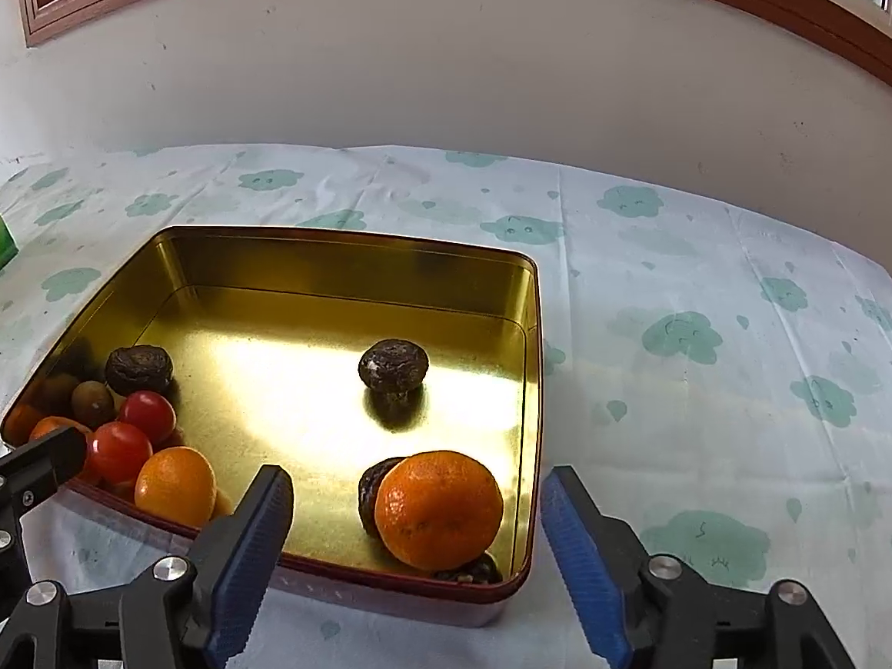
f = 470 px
Given the orange at <437, 504>, is the dark wrinkled fruit at <142, 366> left or right of it in the image? -> left
Which horizontal direction should the gold tin tray at <266, 317> be moved so that it is in the centre of the image, not off to one side? -> right
Is the orange at <437, 504> wider than a width of 7 centimeters? Reply YES or NO. -> NO
Benchmarked against the gold tin tray at <266, 317>, is the orange at <437, 504> farther or closer from the viewer's standpoint? -> closer
To be at the dark wrinkled fruit at <142, 366>, must the orange at <437, 504> go farther from the camera or closer to it? -> farther
With the orange at <437, 504> as the fixed target, is the gold tin tray at <266, 317> moved down or up in the image? -> down
